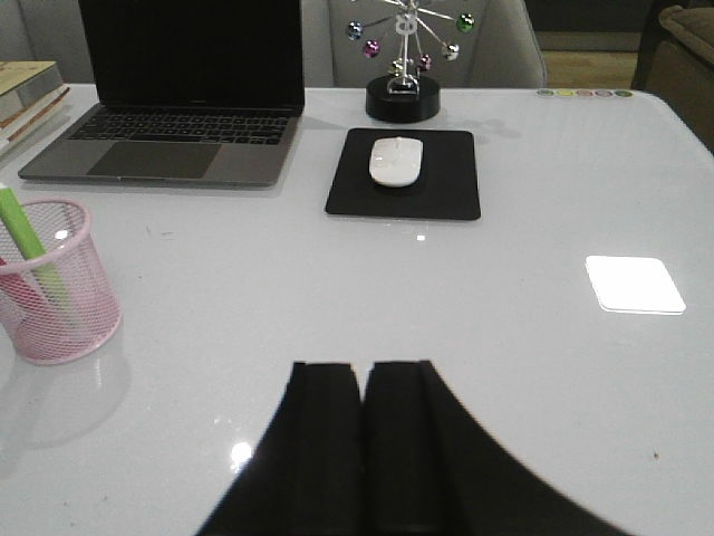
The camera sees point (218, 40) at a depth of 29 inches.
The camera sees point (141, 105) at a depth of 31 inches.
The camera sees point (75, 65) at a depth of 45 inches.
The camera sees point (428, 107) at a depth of 30 inches.
